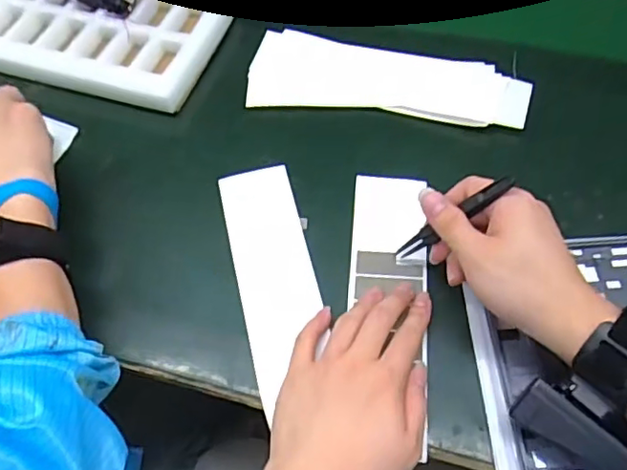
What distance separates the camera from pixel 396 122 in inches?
20.71

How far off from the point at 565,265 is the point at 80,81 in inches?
17.56

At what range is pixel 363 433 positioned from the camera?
351mm

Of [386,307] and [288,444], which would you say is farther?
[386,307]

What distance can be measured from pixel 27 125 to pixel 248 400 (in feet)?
0.839

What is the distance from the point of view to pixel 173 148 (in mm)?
526

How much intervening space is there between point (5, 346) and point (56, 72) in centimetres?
32.3

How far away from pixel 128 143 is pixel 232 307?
18.9 centimetres

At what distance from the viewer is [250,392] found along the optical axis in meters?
0.410

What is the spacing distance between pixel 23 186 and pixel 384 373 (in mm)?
281

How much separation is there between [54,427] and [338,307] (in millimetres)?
211

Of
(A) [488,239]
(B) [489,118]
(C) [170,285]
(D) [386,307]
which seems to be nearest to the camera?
(A) [488,239]

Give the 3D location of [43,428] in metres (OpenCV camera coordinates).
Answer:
(-0.132, 0.094, 0.292)

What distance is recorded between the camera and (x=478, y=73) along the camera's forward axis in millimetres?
547

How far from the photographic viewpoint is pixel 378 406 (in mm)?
361

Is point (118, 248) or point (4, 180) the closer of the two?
point (4, 180)

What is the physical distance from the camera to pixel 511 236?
1.209 ft

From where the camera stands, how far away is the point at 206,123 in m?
0.538

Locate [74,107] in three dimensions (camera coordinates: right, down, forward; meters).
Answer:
(-0.221, -0.118, 0.552)

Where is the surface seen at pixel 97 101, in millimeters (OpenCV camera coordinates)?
(-202, -124, 558)

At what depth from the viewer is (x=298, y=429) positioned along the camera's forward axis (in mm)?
362

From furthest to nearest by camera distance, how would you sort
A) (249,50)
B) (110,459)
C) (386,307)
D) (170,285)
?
(249,50)
(170,285)
(386,307)
(110,459)

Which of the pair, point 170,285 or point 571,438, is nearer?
point 571,438
